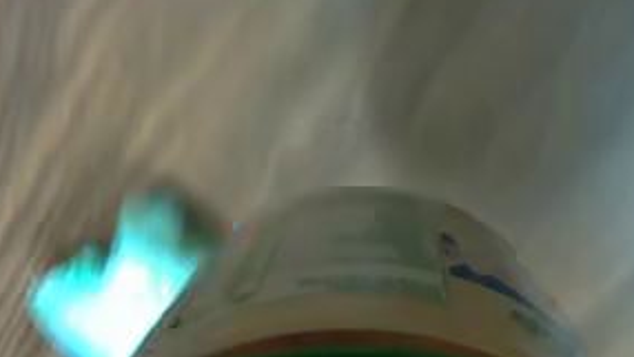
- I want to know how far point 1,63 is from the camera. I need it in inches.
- Roughly 8.9 in.
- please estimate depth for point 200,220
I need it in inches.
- Roughly 9.2 in.
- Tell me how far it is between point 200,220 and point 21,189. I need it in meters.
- Roughly 0.069 m.
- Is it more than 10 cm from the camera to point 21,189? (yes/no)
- Yes.
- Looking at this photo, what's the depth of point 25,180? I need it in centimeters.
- Roughly 25.1 cm.
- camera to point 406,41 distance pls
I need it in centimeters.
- Roughly 17.7 cm.
